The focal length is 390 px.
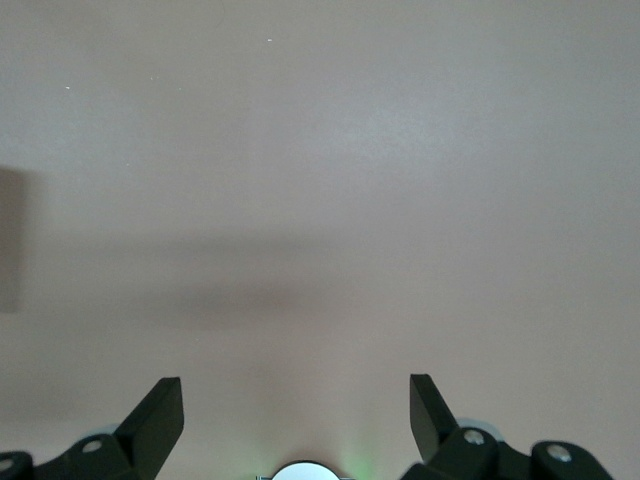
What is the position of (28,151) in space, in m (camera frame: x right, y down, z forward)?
(-0.495, -0.152, 0.644)

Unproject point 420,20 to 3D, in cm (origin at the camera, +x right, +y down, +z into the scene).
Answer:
(15.1, -34.1, 59.1)

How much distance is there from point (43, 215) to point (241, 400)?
1.564 ft

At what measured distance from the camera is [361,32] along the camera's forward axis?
597 millimetres

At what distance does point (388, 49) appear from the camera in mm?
600

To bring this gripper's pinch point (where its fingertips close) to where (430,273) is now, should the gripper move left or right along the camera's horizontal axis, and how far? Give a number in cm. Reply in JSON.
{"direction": "right", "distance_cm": 19.4}

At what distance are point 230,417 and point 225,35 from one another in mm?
661

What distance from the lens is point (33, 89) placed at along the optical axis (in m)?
0.627

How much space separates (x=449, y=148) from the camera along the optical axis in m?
0.623

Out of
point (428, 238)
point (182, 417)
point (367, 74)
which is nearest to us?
point (182, 417)

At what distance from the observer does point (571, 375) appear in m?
0.681

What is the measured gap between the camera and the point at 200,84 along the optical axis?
2.027 ft

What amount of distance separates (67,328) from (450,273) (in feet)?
2.264

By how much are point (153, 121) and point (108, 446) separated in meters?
0.623

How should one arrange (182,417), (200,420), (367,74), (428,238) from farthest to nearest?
1. (200,420)
2. (428,238)
3. (367,74)
4. (182,417)

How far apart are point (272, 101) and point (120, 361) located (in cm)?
53.8

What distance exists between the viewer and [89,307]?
68.9 cm

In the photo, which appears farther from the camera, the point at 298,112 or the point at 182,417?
the point at 298,112

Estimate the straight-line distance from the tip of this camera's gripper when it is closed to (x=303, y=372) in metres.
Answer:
0.561

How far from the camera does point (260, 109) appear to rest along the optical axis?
2.040 feet

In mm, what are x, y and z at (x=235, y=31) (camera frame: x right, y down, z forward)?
(-137, -330, 603)

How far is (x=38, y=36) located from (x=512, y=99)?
760mm

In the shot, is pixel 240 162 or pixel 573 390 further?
pixel 573 390

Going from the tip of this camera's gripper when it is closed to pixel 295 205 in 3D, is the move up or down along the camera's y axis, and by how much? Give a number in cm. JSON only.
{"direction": "up", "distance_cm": 12.0}

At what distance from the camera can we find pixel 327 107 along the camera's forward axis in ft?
2.027

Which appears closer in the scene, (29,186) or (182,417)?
(182,417)

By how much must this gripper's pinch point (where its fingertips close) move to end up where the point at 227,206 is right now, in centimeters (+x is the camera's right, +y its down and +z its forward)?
(-14.9, -11.9, 48.6)
